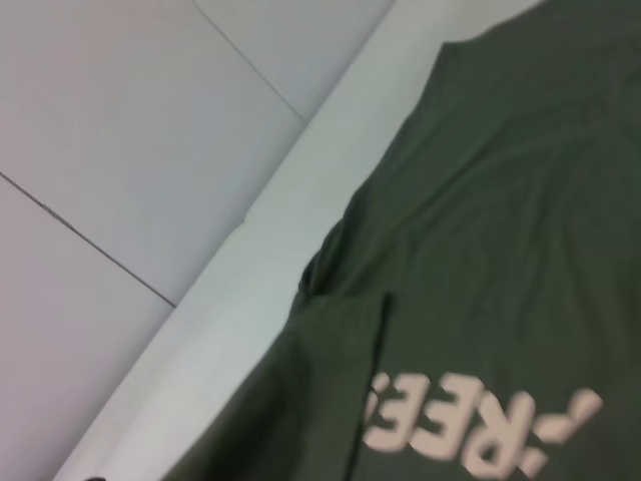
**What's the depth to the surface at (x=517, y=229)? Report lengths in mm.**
436

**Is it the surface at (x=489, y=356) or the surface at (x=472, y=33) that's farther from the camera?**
surface at (x=472, y=33)

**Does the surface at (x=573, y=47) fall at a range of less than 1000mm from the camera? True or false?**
true

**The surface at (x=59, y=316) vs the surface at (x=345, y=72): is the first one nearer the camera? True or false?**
true

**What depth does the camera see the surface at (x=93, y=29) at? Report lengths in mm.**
859

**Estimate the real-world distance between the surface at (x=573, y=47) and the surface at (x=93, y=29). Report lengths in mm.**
639

